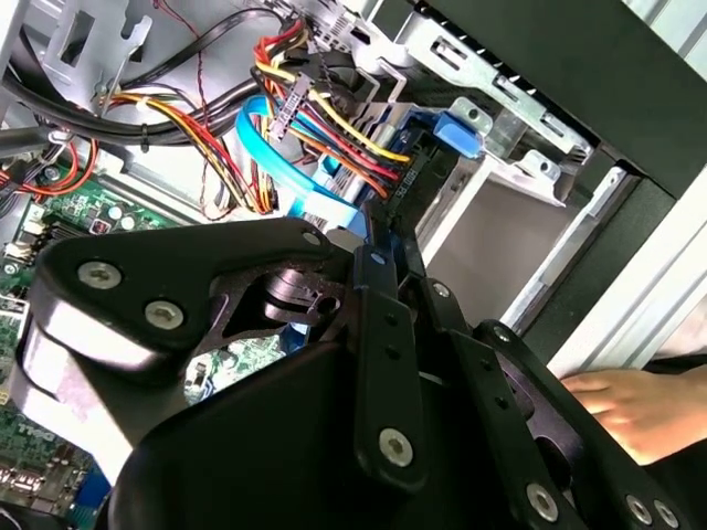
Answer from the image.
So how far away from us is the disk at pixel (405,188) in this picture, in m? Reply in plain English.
The disk at pixel (405,188) sits 0.158 m from the camera.

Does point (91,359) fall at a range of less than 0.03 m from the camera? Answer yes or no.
No.

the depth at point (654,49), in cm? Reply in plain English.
The depth of point (654,49) is 14.3 cm.

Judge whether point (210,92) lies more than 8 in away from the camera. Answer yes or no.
Yes.

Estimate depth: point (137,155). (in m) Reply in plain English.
The camera is separated from point (137,155) by 0.286 m.

